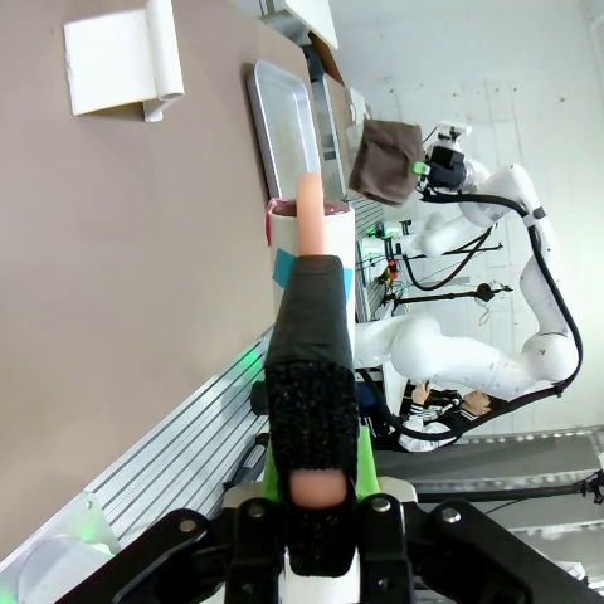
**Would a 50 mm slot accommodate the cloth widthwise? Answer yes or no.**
no

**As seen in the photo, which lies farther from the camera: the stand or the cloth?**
cloth

